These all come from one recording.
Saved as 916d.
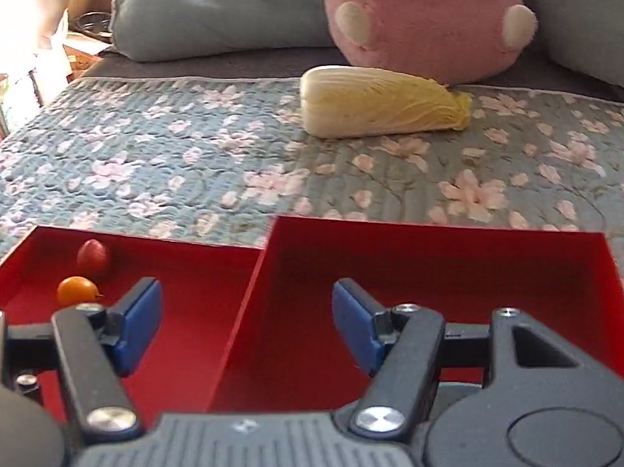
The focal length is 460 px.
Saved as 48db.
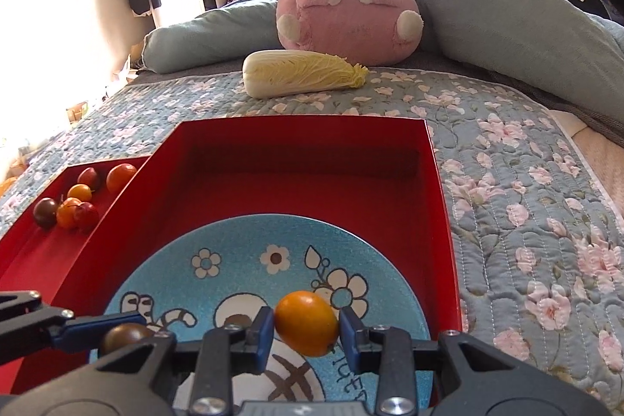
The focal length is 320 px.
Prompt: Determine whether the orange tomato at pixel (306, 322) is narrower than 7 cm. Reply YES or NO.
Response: YES

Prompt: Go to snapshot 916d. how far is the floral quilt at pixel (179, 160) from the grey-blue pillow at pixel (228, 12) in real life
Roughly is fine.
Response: roughly 36 cm

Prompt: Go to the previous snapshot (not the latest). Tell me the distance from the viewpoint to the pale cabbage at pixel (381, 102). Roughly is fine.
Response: roughly 49 cm

